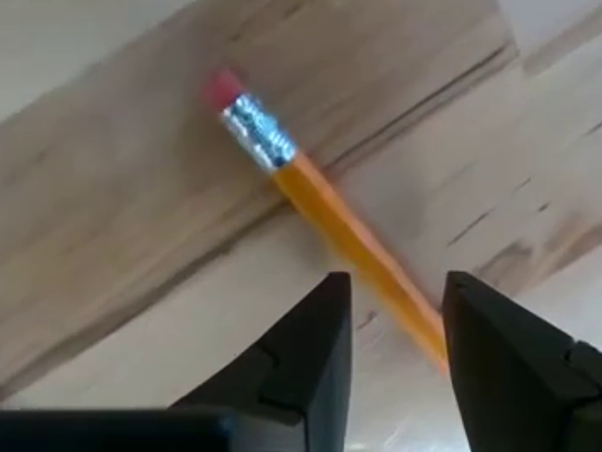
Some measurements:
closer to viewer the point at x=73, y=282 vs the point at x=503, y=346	point at x=503, y=346
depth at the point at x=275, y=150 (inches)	4.2
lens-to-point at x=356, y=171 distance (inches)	4.4
